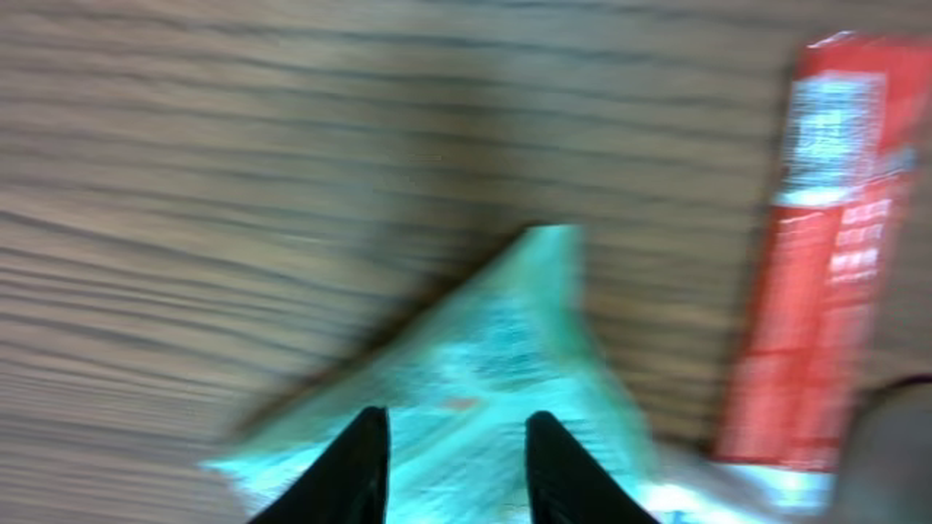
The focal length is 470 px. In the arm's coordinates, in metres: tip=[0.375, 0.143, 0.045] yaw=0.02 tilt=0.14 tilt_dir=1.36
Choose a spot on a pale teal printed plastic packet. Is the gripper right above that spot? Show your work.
Pale teal printed plastic packet: pixel (492, 361)
Where the gripper would land: (457, 340)
Offset right in the image ~ 0.010 m
Offset up in the image ~ -0.006 m
Image right, in the arm's axes = (cos(yaw), sin(yaw)) = (cos(0.02), sin(0.02)) = (1.000, 0.020)
Image up, in the arm's axes = (-sin(yaw), cos(yaw)) = (-0.020, 1.000)
Move = offset right * image right + offset up * image up = 0.010 * (1.000, 0.020) + (-0.006) * (-0.020, 1.000) = (0.010, -0.006) m
Goal = tip + move = (0.375, 0.143) + (0.010, -0.006) = (0.385, 0.137) m
Distance to move = sqrt(0.010**2 + (-0.006)**2) = 0.012 m
Lined up (within 0.02 m)? 0.012 < 0.02, so yes
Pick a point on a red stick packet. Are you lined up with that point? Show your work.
Red stick packet: pixel (862, 74)
Where the gripper would land: (457, 340)
Offset right in the image ~ 0.105 m
Offset up in the image ~ 0.072 m
Image right, in the arm's axes = (cos(yaw), sin(yaw)) = (cos(0.02), sin(0.02)) = (1.000, 0.020)
Image up, in the arm's axes = (-sin(yaw), cos(yaw)) = (-0.020, 1.000)
Move = offset right * image right + offset up * image up = 0.105 * (1.000, 0.020) + 0.072 * (-0.020, 1.000) = (0.104, 0.074) m
Goal = tip + move = (0.375, 0.143) + (0.104, 0.074) = (0.479, 0.217) m
Distance to move = sqrt(0.104**2 + 0.074**2) = 0.128 m
Lined up (within 0.02 m)? 0.128 >= 0.02, so no
